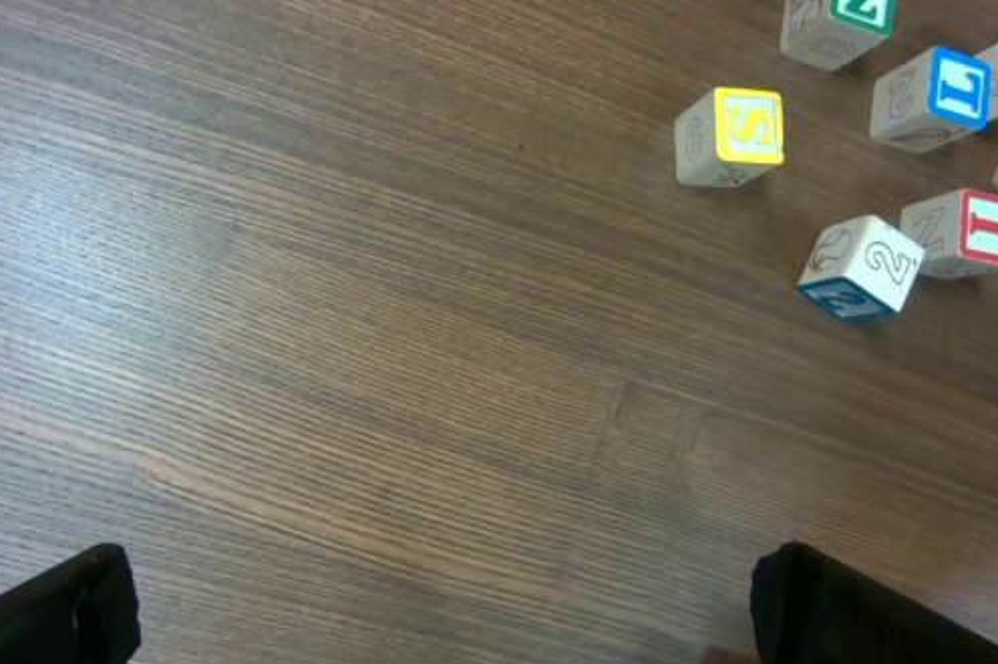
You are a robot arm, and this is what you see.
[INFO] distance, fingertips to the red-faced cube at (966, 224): 290 mm.
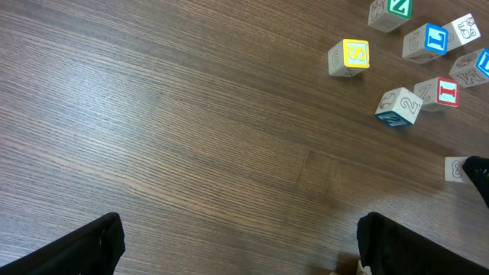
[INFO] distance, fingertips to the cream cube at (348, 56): 224 mm.
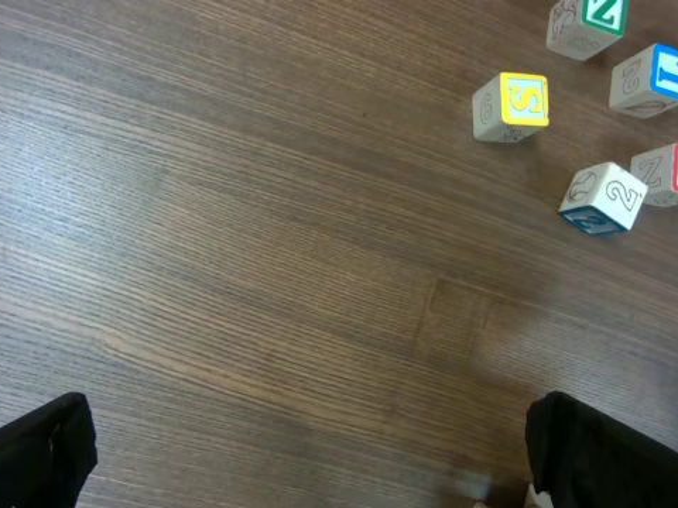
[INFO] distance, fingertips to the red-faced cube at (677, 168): 290 mm.
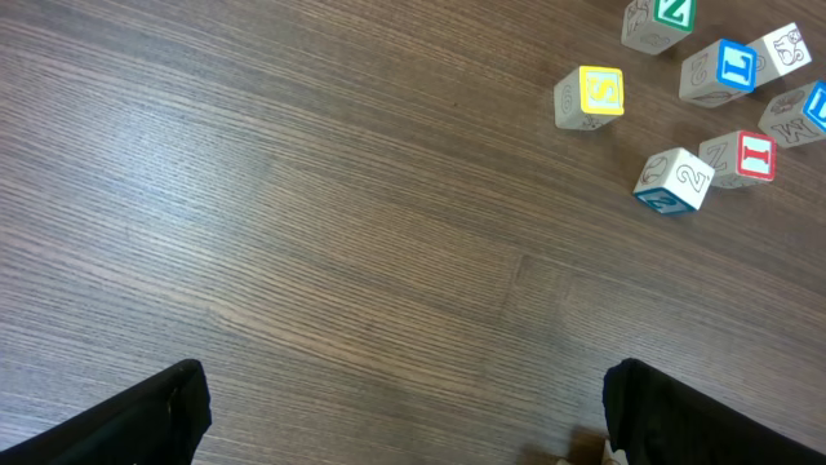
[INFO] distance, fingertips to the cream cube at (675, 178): 242 mm.
